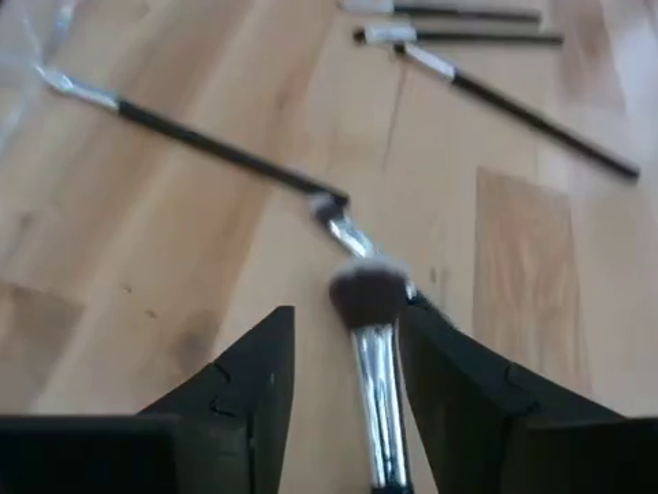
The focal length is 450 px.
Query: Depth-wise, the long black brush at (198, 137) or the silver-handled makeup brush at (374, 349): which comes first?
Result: the silver-handled makeup brush
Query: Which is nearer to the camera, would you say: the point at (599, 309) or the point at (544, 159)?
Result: the point at (599, 309)
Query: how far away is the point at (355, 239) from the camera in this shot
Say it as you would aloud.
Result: eighteen centimetres
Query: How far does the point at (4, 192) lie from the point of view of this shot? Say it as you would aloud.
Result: sixteen centimetres
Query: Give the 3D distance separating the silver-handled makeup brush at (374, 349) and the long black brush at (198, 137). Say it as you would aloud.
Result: eleven centimetres
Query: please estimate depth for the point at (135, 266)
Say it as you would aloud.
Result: sixteen centimetres
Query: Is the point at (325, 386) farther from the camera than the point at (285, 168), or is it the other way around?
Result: the point at (285, 168)
